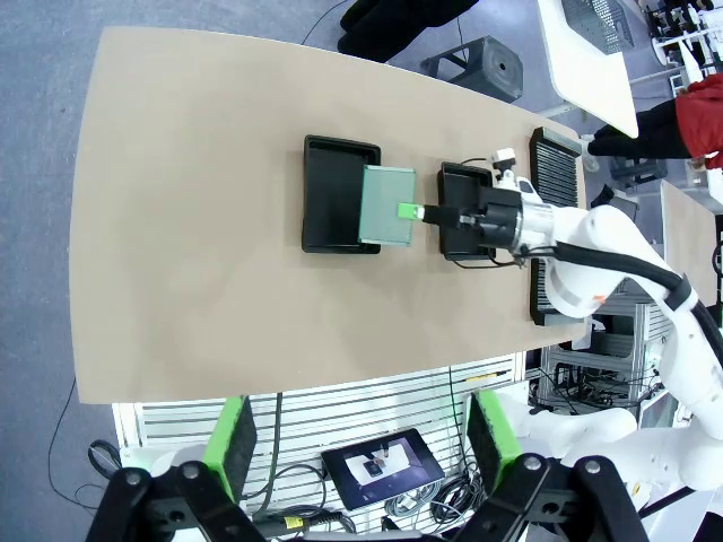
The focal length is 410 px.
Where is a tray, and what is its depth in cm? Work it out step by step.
Location: (334, 163)
Edges: (341, 139), (341, 253)
Span in pixels = 253 - 139 = 114 px
Actual span ≈ 19.1 cm
Depth = focal length * actual span / span in pixels = 410 * 19.1 / 114 = 68.7 cm
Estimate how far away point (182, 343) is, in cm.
56.2
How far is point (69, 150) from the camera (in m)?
1.114
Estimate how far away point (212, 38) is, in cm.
56.4
